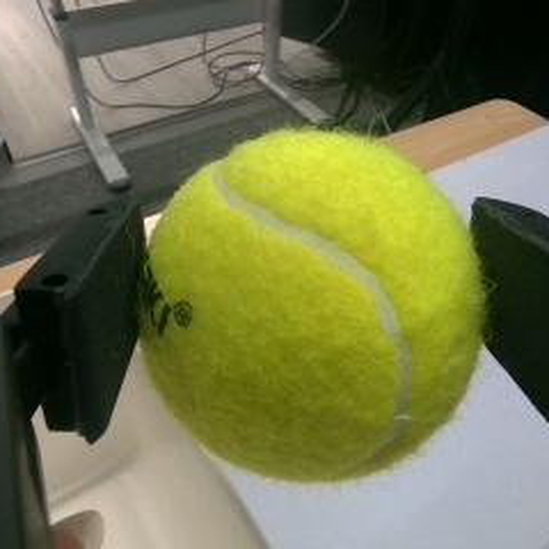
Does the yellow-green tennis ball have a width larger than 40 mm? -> Yes.
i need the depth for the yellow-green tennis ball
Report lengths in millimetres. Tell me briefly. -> The range from the camera to the yellow-green tennis ball is 81 mm.
